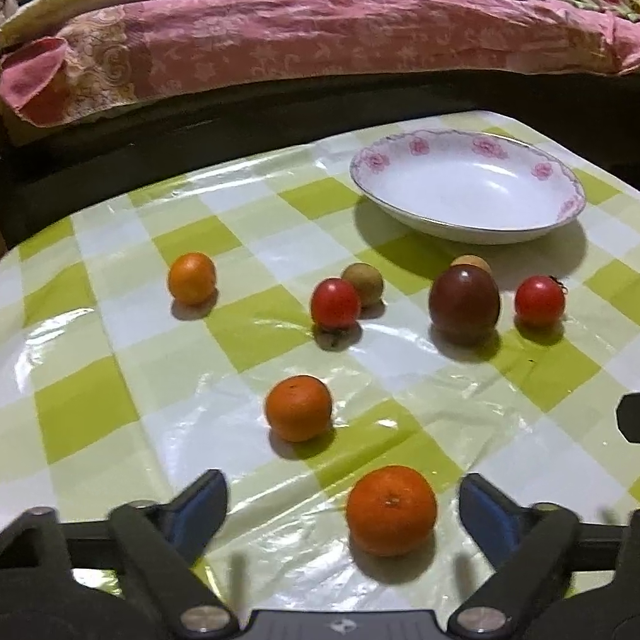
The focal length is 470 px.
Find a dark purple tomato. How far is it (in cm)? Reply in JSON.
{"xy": [463, 305], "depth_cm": 24.0}
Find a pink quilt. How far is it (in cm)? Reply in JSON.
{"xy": [339, 34], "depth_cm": 39.2}
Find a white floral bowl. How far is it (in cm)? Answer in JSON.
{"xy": [468, 188], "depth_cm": 37.0}
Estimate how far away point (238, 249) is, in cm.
32.8
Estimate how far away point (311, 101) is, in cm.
42.1
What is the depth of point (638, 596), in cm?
5.7
